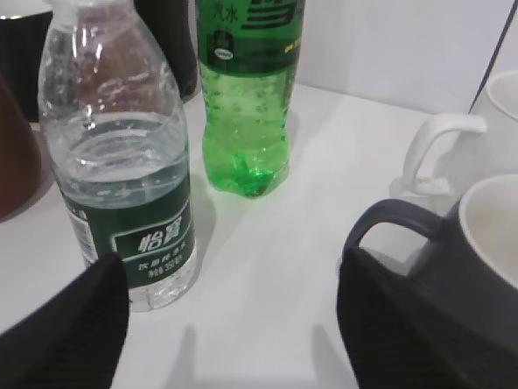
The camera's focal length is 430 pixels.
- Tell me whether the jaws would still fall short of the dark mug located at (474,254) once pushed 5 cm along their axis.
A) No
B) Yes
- A)
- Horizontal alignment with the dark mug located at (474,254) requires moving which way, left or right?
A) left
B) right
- B)
